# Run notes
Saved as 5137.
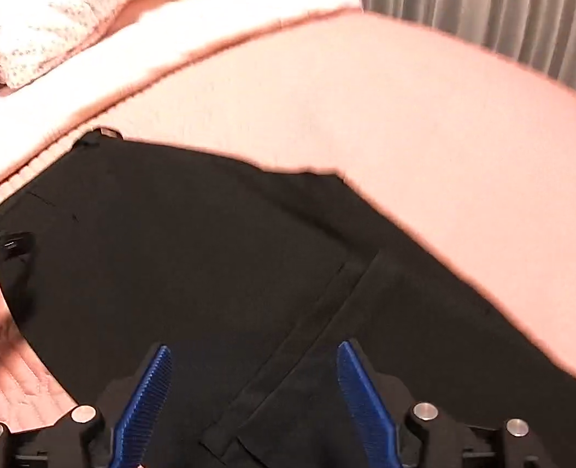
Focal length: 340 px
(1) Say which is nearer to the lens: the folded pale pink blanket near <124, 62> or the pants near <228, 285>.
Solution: The pants is nearer.
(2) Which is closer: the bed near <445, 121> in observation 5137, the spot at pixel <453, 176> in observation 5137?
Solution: The spot at pixel <453, 176> in observation 5137 is nearer.
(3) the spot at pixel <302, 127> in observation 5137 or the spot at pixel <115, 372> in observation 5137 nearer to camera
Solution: The spot at pixel <115, 372> in observation 5137 is in front.
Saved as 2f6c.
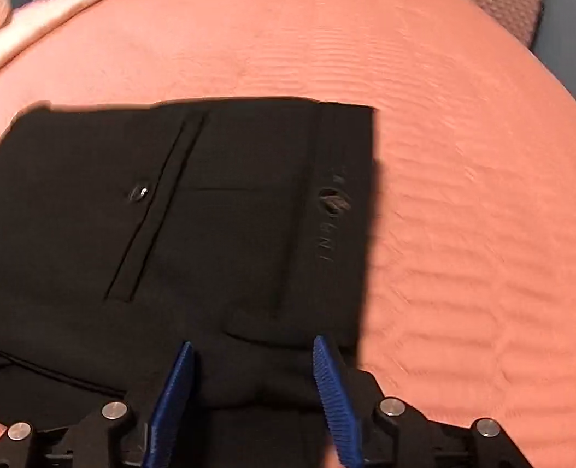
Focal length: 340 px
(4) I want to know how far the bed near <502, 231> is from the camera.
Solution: Somewhere near 19.9 centimeters.
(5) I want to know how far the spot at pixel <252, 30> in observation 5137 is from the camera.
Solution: I'd estimate 68.5 centimeters.
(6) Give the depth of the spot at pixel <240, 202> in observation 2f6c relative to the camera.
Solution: The depth is 17.7 centimeters.
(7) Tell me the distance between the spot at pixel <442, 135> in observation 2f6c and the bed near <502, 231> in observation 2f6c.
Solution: They're about 10.4 centimeters apart.
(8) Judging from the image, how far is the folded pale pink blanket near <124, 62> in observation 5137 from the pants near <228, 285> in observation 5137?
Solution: Estimated: 48.1 centimeters.
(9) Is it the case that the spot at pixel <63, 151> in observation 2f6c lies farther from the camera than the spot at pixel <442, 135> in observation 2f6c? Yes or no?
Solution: no
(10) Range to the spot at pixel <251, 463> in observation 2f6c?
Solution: Estimated at 10.3 centimeters.
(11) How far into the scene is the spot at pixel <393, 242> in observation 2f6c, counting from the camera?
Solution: It's 19.0 centimeters away.
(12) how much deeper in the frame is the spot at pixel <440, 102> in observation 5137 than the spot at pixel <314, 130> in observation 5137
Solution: 9.5 centimeters farther.
